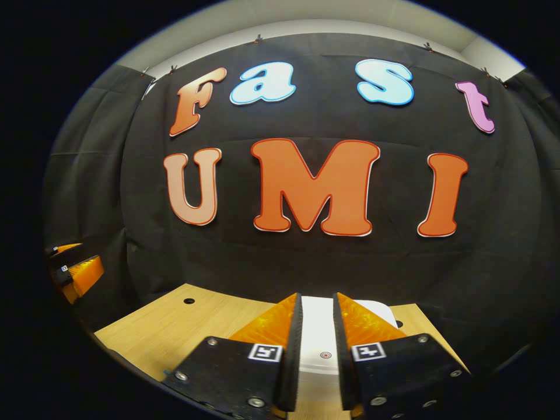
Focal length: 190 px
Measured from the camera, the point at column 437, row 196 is 0.38m away.
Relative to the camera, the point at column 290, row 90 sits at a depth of 0.47m.
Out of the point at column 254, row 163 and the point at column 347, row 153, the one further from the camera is the point at column 254, row 163.
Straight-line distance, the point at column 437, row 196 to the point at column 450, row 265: 0.28m.
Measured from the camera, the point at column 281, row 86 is 0.48m away.
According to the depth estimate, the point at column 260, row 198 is 0.55m from the camera.
